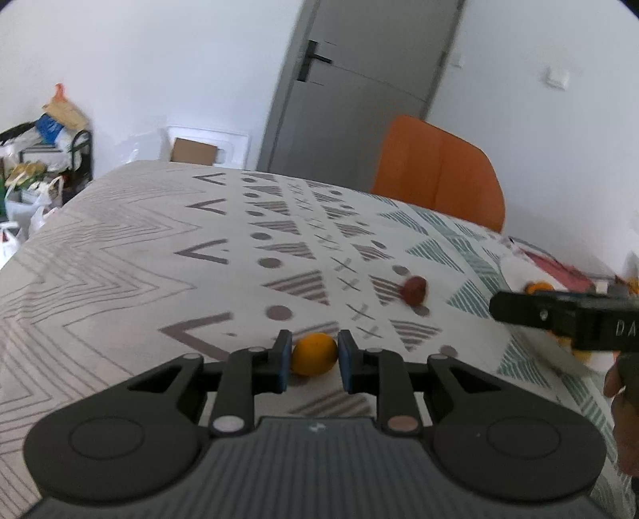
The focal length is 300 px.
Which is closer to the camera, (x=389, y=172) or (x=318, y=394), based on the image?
(x=318, y=394)

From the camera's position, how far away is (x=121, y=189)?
27.1 cm

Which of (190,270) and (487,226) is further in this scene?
(487,226)

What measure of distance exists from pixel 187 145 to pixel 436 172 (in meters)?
1.224

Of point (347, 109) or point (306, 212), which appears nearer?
point (306, 212)

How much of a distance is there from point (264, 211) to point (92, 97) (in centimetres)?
162.6

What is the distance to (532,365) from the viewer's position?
0.713ft

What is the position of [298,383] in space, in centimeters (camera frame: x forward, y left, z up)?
(15.4, 1.0, -6.4)

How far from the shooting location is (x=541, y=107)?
0.796 m

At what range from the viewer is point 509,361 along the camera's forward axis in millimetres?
213

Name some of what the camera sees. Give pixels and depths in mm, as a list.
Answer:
- small citrus fruit (314, 355): 134 mm
- small dark red wrinkled fruit (414, 290): 240 mm
- patterned counter cloth (139, 260): 192 mm

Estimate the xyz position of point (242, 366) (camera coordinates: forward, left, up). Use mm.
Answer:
(88, 24, -31)

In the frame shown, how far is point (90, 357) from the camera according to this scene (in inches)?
4.64

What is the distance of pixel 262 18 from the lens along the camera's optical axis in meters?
1.074

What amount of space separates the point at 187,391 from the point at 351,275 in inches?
7.41

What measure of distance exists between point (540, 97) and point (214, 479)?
1.383 meters

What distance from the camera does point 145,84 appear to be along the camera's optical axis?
3.706 ft

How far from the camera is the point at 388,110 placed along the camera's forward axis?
1491mm
